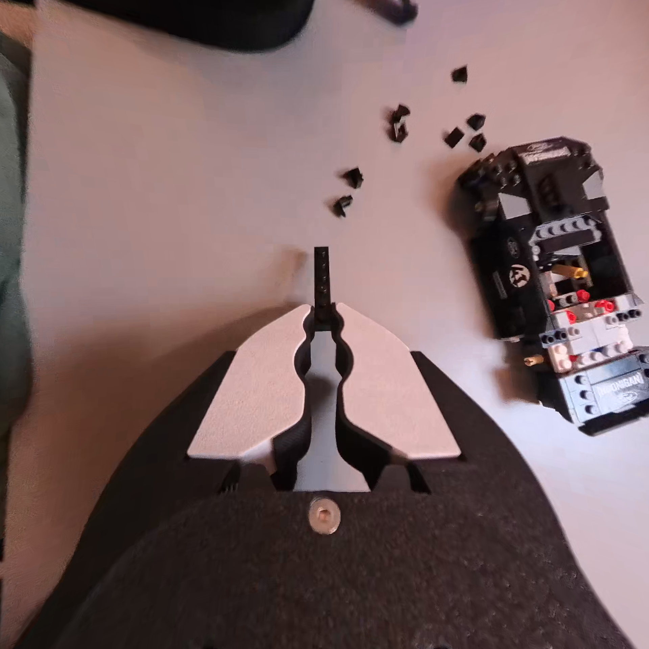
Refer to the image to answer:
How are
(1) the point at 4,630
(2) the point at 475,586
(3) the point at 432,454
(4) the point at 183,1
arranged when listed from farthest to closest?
(4) the point at 183,1, (1) the point at 4,630, (3) the point at 432,454, (2) the point at 475,586

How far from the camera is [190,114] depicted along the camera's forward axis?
0.163 metres

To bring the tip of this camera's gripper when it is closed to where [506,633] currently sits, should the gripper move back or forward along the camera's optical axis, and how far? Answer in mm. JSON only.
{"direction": "back", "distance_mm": 107}

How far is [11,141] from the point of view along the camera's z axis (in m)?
0.143

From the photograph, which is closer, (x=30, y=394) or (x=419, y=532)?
(x=419, y=532)

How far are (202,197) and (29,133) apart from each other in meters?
0.100

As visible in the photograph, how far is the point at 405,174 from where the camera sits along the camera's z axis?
174mm

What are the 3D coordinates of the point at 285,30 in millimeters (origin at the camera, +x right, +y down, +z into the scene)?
(-24, -181, 168)

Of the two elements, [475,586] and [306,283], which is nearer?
[475,586]

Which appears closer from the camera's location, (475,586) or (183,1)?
(475,586)

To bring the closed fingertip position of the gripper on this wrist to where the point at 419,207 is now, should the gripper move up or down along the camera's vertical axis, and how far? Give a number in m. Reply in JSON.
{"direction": "up", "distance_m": 0.066}

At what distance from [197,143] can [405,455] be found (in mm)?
195

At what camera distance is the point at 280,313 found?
6.21 inches

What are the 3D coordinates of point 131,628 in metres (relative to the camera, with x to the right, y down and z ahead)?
(-0.027, 0.042, 0.038)

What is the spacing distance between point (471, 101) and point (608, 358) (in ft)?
0.598

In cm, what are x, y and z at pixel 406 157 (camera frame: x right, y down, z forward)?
(5.2, -10.8, 17.5)

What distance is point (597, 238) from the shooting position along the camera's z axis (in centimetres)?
15.4

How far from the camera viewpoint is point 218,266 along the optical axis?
15.6cm

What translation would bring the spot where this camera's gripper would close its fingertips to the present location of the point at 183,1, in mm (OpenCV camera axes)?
(-80, -175, 10)

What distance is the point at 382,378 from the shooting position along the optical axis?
0.277 feet

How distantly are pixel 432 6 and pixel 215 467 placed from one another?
0.298 meters

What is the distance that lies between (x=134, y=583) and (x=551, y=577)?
67 millimetres

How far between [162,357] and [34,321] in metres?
0.068

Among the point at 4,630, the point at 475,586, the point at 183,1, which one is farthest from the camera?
the point at 183,1

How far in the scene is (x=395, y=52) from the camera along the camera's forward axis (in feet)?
0.596

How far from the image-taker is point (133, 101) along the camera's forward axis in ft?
0.527

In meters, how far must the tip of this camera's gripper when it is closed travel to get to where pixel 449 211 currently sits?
0.107
